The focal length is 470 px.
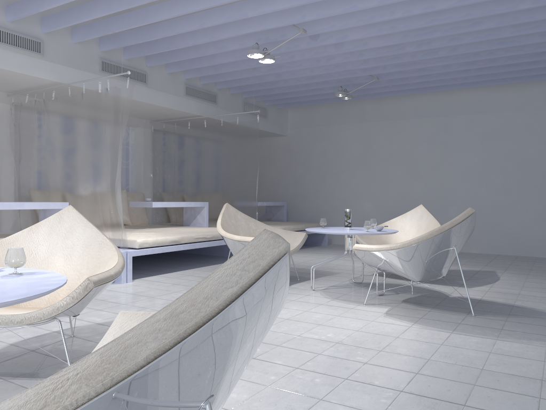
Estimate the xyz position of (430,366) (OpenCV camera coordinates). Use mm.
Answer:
(767, 782, 2297)

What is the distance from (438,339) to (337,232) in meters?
1.34

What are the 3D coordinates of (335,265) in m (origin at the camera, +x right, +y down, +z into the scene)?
(0.76, 0.74, 5.73)

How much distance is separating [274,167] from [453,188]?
11.0 ft

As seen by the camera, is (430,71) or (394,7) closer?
(394,7)

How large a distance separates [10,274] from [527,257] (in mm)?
6809

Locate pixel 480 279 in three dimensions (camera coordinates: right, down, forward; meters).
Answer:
(2.11, 0.76, 4.82)

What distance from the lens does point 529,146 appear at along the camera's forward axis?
6899mm

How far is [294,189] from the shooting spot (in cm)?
895

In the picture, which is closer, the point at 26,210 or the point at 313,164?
the point at 26,210

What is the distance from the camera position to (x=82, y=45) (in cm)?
517

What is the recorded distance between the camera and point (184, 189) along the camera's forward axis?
7005mm

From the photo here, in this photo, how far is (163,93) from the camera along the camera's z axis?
623 cm

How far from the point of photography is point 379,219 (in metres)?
8.10

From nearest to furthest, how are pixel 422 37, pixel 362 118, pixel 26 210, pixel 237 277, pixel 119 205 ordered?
pixel 237 277 < pixel 119 205 < pixel 422 37 < pixel 26 210 < pixel 362 118

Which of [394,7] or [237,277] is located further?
[394,7]

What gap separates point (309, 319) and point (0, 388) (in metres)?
1.82

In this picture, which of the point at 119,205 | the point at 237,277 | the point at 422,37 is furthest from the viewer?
the point at 422,37

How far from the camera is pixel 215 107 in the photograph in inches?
281

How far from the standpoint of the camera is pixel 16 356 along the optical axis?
2.38 metres

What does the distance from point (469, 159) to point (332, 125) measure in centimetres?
242

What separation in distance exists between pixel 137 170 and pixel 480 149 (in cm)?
527

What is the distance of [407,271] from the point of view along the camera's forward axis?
3.40 meters
